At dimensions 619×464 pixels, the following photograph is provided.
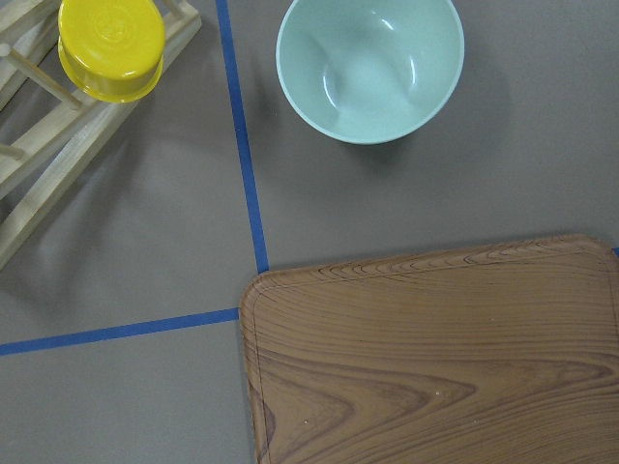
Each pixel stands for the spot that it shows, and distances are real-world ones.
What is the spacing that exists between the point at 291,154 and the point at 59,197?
215 millimetres

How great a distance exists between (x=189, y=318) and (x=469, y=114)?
0.960 ft

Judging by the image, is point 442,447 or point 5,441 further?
point 5,441

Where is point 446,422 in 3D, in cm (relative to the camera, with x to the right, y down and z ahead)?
(10.6, 14.6, 34.9)

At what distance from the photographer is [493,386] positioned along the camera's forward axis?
0.35 m

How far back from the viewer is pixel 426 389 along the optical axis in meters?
0.35

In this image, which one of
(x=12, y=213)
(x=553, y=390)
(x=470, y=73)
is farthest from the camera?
(x=12, y=213)

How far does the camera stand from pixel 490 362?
0.35m

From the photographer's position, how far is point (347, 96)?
37.8 centimetres

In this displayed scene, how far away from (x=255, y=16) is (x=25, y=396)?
39.8 cm

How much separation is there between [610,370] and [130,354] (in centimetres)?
38.9

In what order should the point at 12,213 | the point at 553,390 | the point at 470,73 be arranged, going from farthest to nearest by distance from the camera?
the point at 12,213 → the point at 470,73 → the point at 553,390

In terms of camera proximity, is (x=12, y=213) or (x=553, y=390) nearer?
(x=553, y=390)

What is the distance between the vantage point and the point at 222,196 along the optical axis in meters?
0.39

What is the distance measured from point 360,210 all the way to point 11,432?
371mm

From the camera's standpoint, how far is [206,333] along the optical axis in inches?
15.24

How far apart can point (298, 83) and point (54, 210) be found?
0.25 metres

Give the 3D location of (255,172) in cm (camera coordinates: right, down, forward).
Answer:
(-4.7, -5.4, 39.0)

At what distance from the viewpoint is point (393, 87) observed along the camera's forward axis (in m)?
0.37

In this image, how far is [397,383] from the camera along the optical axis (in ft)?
1.16

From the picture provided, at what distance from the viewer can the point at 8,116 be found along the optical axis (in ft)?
1.38

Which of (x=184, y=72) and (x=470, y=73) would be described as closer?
(x=470, y=73)

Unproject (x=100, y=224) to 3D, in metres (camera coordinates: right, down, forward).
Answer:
(-0.189, -0.009, 0.404)
